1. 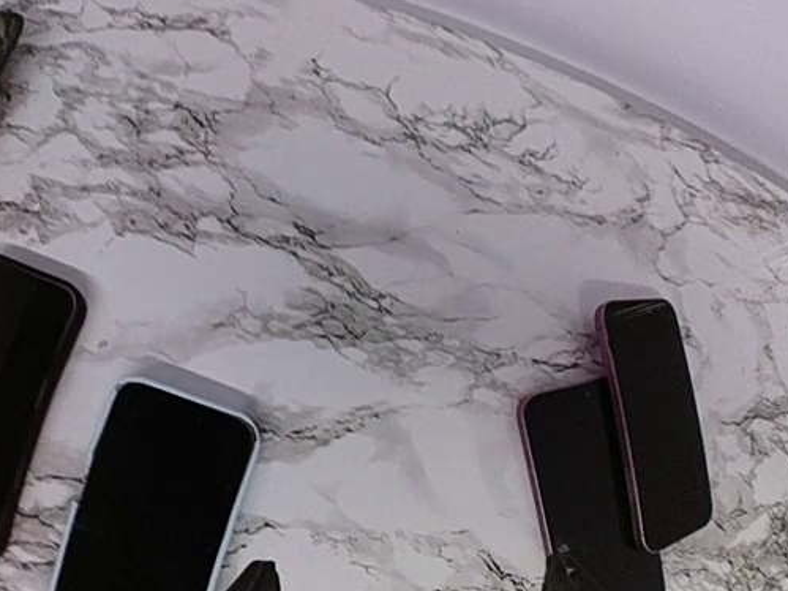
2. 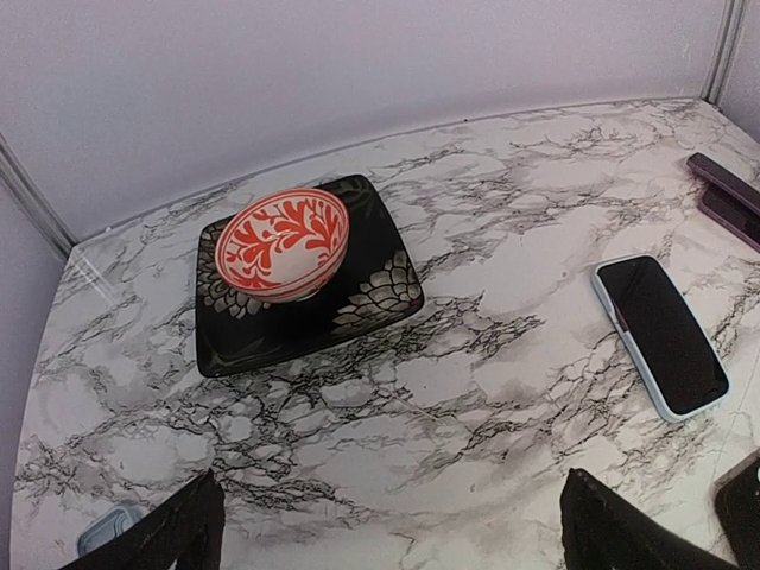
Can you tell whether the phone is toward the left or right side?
right

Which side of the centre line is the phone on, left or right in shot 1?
right

